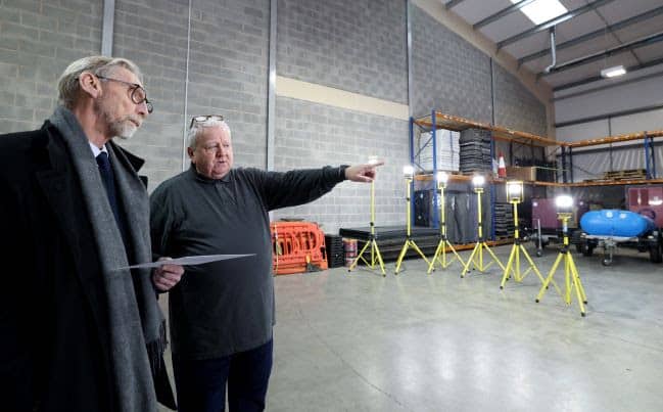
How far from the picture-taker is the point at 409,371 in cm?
225

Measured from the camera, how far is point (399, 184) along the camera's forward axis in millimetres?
7918

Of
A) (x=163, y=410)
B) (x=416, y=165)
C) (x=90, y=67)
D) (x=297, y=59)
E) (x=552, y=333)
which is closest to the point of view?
(x=90, y=67)

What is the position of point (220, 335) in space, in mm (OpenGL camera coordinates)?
(-436, -508, -1267)

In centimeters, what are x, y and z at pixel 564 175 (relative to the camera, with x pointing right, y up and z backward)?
(862, 113, -1198)

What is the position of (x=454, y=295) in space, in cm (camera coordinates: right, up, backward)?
(156, -115, -413)

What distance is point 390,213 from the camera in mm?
7758

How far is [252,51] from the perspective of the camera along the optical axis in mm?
5988

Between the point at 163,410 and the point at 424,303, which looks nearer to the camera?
the point at 163,410

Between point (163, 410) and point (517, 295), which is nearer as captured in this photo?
point (163, 410)

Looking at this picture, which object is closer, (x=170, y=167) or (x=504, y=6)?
(x=170, y=167)

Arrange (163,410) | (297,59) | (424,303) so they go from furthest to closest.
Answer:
(297,59)
(424,303)
(163,410)

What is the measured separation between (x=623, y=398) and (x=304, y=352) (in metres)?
2.05

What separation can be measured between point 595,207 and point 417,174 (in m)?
6.45

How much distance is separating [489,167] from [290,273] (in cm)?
615

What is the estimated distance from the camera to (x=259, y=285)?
138 centimetres

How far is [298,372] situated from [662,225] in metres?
8.75

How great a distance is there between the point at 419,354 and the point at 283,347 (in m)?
1.09

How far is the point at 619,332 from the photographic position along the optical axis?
9.60ft

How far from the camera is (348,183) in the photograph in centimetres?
708

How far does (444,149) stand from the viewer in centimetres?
783

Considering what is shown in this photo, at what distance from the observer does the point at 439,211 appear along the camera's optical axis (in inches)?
306

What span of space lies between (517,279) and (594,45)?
31.2 ft
